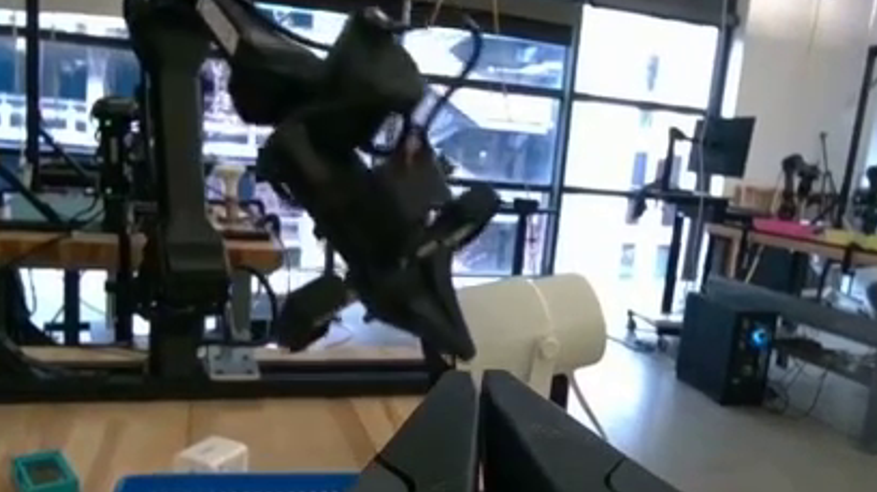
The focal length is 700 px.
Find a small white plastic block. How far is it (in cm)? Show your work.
Location: (216, 456)
Edge pixels: (179, 454), (248, 454)
Span in the image = 248 - 179 = 69 px
True span ≈ 5.1 cm
Distance = focal length * true span / span in the image = 700 * 5.1 / 69 = 51.7 cm
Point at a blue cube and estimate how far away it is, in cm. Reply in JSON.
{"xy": [44, 475], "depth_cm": 52.3}
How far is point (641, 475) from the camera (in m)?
0.071
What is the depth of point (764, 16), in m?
4.447
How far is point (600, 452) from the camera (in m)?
0.077
